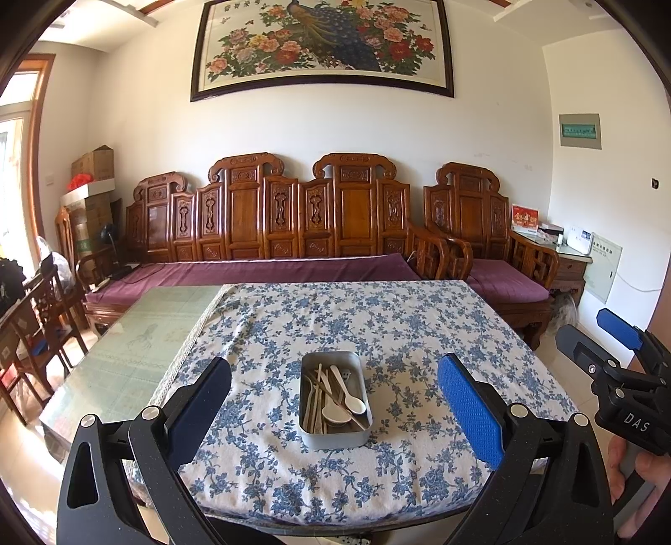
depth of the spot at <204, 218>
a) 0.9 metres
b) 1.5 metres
b

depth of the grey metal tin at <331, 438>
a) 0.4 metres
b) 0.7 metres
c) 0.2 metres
a

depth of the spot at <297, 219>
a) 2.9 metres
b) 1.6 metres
b

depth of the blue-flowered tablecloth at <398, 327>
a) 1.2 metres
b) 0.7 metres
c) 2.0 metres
b

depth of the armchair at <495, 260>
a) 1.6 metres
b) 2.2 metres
a

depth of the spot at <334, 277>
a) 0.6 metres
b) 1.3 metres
b

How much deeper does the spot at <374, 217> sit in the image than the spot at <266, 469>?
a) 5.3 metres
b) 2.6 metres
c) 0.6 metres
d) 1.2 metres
d

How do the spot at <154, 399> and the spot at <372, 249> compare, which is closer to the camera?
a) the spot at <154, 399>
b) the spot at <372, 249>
a

